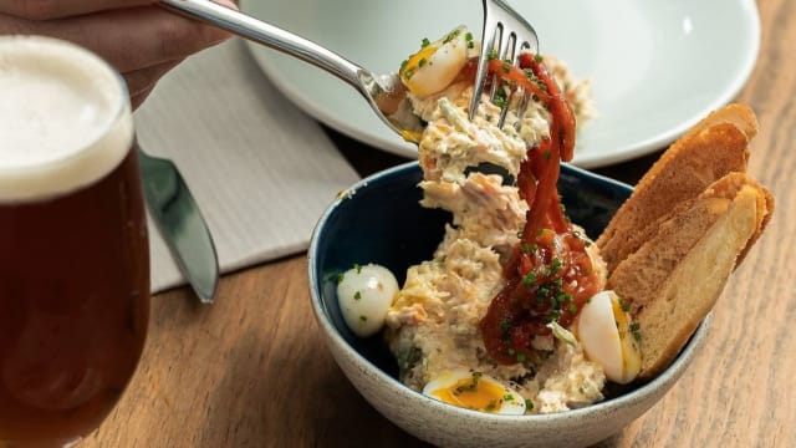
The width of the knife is 1.8 cm.
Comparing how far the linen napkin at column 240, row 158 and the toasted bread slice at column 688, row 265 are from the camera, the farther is the linen napkin.
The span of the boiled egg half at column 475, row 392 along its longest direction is 3.5 cm.
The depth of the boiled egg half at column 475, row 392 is 61.6 cm.
